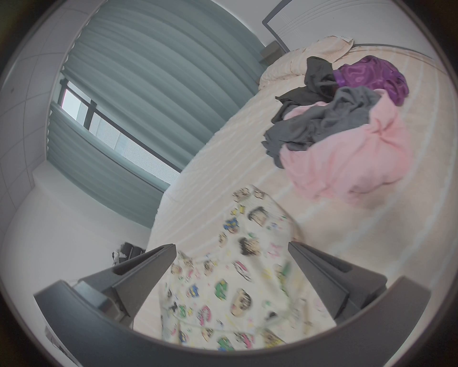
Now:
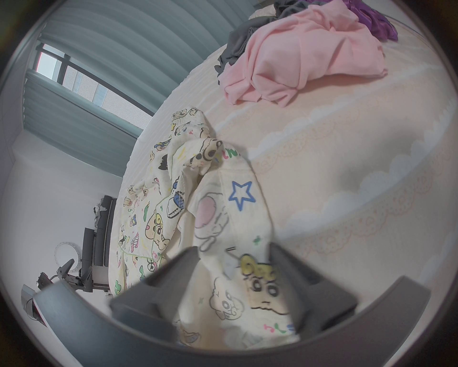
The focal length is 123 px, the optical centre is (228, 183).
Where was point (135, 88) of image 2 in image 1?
[161, 144]
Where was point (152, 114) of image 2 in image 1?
[178, 169]
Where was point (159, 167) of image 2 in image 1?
[241, 252]
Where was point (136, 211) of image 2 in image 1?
[196, 283]
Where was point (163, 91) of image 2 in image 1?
[188, 148]
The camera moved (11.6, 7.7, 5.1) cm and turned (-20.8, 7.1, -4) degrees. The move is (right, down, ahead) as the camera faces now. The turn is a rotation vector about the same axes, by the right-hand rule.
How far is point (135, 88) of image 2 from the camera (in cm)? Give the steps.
Same point in image 1: (161, 144)
Lens distortion: too large to triangulate
Depth: about 92.6 cm
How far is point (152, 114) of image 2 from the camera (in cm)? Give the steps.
Same point in image 1: (178, 169)
Lens distortion: too large to triangulate
Depth: about 131.3 cm
